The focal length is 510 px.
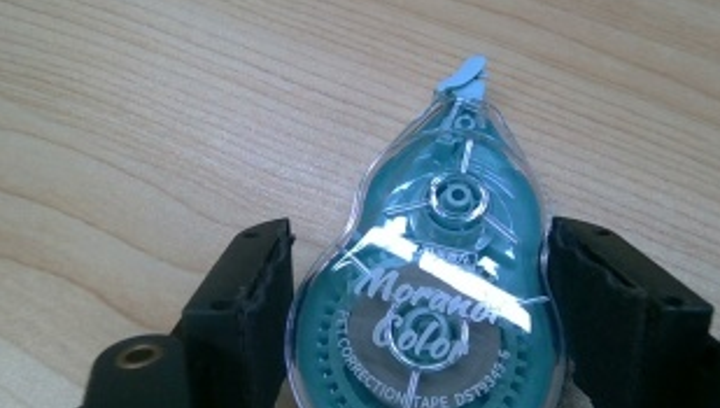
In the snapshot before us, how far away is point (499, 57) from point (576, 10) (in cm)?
3.0

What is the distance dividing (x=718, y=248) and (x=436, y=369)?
80 mm

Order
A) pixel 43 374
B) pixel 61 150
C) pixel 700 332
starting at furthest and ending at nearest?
pixel 61 150 → pixel 43 374 → pixel 700 332

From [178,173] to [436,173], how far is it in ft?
0.219

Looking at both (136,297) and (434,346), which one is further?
(136,297)

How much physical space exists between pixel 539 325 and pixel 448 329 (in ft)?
0.052

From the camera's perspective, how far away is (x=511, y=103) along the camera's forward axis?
0.131m

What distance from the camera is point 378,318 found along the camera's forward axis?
0.081m

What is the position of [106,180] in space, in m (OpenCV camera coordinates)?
(-0.061, -0.006, 0.125)

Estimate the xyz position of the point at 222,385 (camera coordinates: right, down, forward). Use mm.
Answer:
(-18, 24, 67)

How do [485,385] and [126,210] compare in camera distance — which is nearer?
[485,385]

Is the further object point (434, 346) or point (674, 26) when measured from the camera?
point (674, 26)

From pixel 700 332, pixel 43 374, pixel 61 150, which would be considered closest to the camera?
pixel 700 332

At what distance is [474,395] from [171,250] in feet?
0.245

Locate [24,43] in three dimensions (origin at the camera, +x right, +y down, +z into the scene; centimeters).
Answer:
(-9.4, -4.5, 14.6)

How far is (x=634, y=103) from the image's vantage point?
0.130m

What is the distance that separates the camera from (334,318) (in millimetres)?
82

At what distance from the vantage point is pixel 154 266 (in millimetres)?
114

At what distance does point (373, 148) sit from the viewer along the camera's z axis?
127 mm

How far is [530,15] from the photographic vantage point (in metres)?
0.145

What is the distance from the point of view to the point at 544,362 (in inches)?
3.15

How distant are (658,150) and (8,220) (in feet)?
0.517

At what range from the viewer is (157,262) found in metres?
0.115
